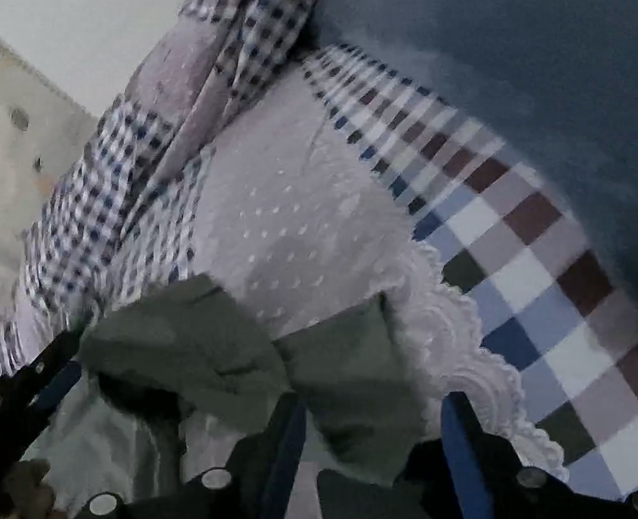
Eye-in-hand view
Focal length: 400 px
Q: Please identify which of the spot at (x=324, y=25) and the spot at (x=474, y=403) is nearest the camera.
A: the spot at (x=474, y=403)
Q: Please identify which of the spot at (x=324, y=25) and the spot at (x=629, y=417) is nearest the camera.
A: the spot at (x=629, y=417)
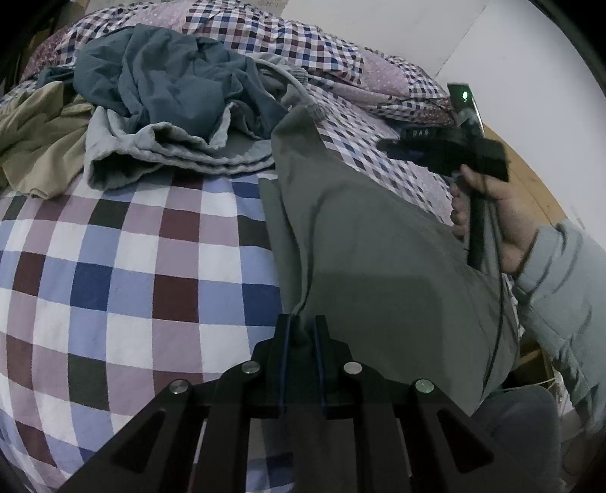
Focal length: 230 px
Q: Please identify which of the spot at (x=108, y=203) and the spot at (x=160, y=381) is nearest the camera.
A: the spot at (x=160, y=381)
Q: Please identify which of the spot at (x=116, y=179) and the spot at (x=401, y=115) is nearest the camera.
A: the spot at (x=116, y=179)
